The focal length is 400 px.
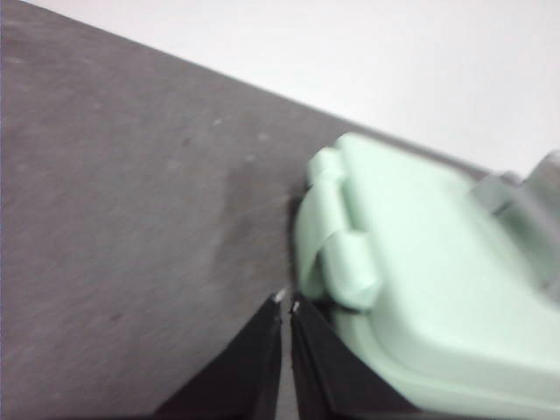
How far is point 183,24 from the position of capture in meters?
0.629

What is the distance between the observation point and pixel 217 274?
31.0 cm

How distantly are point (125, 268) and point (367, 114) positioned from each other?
56.7 centimetres

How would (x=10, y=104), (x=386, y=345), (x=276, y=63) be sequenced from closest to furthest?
(x=386, y=345), (x=10, y=104), (x=276, y=63)

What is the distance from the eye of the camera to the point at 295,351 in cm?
10.6

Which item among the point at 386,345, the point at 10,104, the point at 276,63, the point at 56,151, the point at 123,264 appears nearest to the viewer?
the point at 386,345

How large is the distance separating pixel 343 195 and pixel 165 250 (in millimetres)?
150

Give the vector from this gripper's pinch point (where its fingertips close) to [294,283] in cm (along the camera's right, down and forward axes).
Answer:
(0.6, 3.2, 21.3)

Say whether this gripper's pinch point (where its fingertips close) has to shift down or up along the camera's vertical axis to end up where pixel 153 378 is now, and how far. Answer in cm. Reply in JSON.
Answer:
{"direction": "down", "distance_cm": 6.7}

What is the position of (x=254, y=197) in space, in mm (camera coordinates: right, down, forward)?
(-34, -14, 414)

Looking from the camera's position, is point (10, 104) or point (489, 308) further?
point (10, 104)

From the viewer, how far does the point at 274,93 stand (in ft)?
2.301

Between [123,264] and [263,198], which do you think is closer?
[123,264]

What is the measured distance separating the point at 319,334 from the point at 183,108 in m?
0.476

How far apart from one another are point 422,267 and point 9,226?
278 millimetres

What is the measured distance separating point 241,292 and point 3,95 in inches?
12.05

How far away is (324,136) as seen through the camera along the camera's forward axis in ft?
2.068

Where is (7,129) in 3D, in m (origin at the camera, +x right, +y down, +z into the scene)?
(-0.243, -0.070, 0.347)

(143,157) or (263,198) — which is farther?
(263,198)

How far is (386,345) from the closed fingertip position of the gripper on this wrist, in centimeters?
13.1

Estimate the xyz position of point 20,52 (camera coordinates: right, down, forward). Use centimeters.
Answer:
(-31.3, -18.6, 46.7)

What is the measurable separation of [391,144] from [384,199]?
43.1 cm

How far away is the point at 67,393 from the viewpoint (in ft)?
0.675

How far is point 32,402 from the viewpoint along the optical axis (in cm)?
19.6

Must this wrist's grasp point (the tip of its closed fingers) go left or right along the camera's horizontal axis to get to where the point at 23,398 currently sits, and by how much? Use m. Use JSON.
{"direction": "left", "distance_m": 0.131}

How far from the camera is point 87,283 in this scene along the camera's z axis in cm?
26.0

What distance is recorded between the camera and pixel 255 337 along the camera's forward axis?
0.092 m
